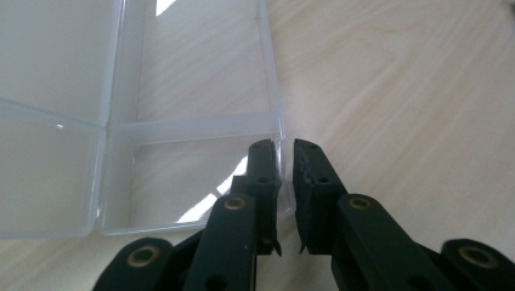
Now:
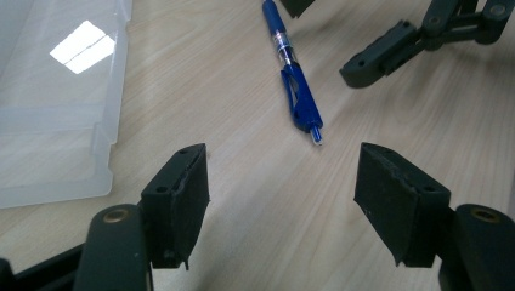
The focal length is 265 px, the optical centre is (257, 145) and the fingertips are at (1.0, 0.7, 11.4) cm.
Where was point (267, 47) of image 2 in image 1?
[501, 96]
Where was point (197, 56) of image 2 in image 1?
[406, 108]
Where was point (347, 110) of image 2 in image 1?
out of view
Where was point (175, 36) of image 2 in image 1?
[371, 73]
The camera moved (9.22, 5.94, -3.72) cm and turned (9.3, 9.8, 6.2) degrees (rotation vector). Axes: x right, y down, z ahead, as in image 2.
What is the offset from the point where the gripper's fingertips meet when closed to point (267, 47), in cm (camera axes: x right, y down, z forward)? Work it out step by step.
Match in image 1: (501, 96)
Lens distortion: small
With the camera's turn undone = (501, 96) rotated by (-9.3, -9.8, -6.2) degrees = (421, 123)
Parallax in x = 421 - 267 = 154 px
Pixels from centre = 421 - 257 = 164 px
Depth = (focal length * move right - pixels from centre * move ahead) / parallax = (265 * 9.22 - 164 * (-3.72)) / 154 = (2443.3 - (-610.08)) / 154 = 3053.38 / 154 = 19.8 cm
Right of the camera = (x - centre x) * depth / focal length = (267 - 257) * 19.8 / 265 = 0.7 cm
Down from the camera = (y - centre y) * depth / focal length = (47 - 145) * 19.8 / 265 = -7.3 cm
From the fingertips = (right, down, depth) - fingertips = (0.7, -7.3, 19.8) - (1.0, 0.7, 11.4) = (-0.3, -8.0, 8.4) cm
Is that point where the fingertips would close? no
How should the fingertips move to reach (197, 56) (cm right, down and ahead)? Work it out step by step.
Match in image 1: (406, 108)
Lens distortion: small
With the camera's turn undone = (406, 108) rotated by (-9.3, -9.8, -6.2) degrees = (348, 140)
Parallax in x = 348 - 197 = 151 px
Pixels from centre = 348 - 257 = 91 px
Depth = (focal length * move right - pixels from centre * move ahead) / parallax = (265 * 9.22 - 91 * (-3.72)) / 151 = (2443.3 - (-338.52)) / 151 = 2781.82 / 151 = 18.4 cm
Right of the camera = (x - centre x) * depth / focal length = (197 - 257) * 18.4 / 265 = -4.2 cm
Down from the camera = (y - centre y) * depth / focal length = (56 - 145) * 18.4 / 265 = -6.2 cm
From the fingertips = (right, down, depth) - fingertips = (-4.2, -6.2, 18.4) - (1.0, 0.7, 11.4) = (-5.2, -6.9, 7.0) cm
Is that point where the fingertips would close? no
